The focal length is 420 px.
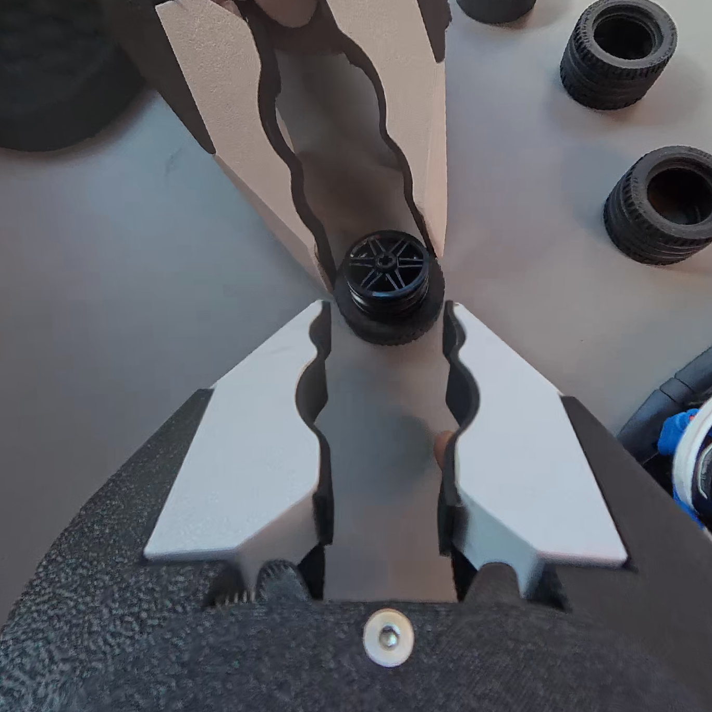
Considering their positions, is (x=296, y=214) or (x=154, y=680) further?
(x=296, y=214)

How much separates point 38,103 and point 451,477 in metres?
0.234

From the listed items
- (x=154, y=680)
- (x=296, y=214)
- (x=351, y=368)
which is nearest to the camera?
(x=154, y=680)

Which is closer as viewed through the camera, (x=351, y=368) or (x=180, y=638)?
(x=180, y=638)

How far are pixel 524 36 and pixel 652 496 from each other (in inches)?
8.92

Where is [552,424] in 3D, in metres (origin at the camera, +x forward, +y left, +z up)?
(0.082, -0.040, -0.014)

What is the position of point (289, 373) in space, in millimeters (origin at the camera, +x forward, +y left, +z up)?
(100, 15, -4)

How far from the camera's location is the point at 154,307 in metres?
0.183

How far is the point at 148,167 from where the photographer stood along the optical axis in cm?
20.0

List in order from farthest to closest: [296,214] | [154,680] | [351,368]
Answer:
[351,368]
[296,214]
[154,680]

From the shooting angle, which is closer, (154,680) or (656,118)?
(154,680)

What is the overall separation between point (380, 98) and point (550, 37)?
12.9cm

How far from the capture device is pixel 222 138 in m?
0.139

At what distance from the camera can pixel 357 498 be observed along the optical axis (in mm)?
157

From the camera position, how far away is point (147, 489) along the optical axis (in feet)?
0.247

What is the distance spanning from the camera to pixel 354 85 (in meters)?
0.200

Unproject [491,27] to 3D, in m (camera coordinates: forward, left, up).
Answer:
(0.200, -0.068, 0.165)

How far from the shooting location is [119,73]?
0.656 feet

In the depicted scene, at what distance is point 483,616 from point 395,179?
0.175m

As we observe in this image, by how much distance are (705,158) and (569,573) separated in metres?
0.176

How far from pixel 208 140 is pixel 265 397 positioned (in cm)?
9.6

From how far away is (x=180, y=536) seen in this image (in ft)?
0.222

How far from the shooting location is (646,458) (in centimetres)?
14.2
